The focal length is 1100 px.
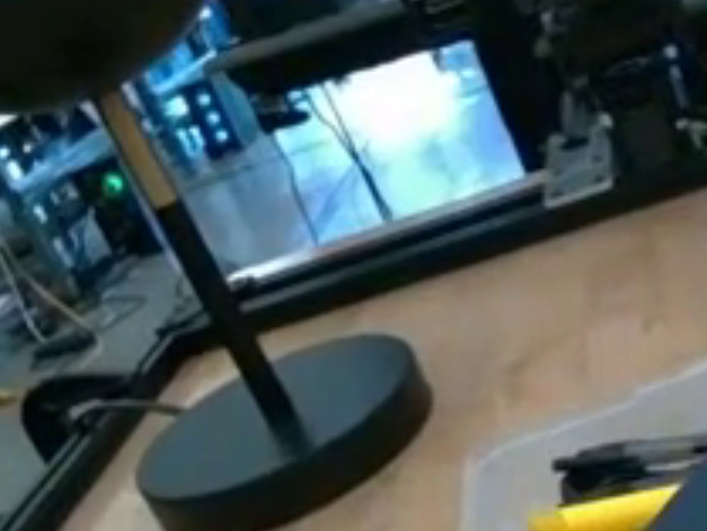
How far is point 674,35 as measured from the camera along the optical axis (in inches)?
27.88

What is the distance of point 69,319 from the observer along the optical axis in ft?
13.275

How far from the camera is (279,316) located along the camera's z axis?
2.655ft

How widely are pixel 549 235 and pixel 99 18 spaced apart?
35.7 centimetres

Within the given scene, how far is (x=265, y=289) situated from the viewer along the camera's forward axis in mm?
847

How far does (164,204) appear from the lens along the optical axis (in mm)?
556

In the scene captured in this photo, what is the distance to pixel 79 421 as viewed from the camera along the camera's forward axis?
74.0 centimetres

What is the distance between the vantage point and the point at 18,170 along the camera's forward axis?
15.263ft

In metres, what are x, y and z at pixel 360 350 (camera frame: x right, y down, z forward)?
(0.007, 0.047, 0.629)

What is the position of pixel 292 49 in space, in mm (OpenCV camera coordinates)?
(-58, -236, 1260)

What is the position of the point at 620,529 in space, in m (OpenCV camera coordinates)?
(0.090, 0.090, 0.363)

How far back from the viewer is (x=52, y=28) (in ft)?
1.601

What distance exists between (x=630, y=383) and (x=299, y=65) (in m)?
0.826

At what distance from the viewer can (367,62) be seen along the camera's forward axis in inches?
49.48
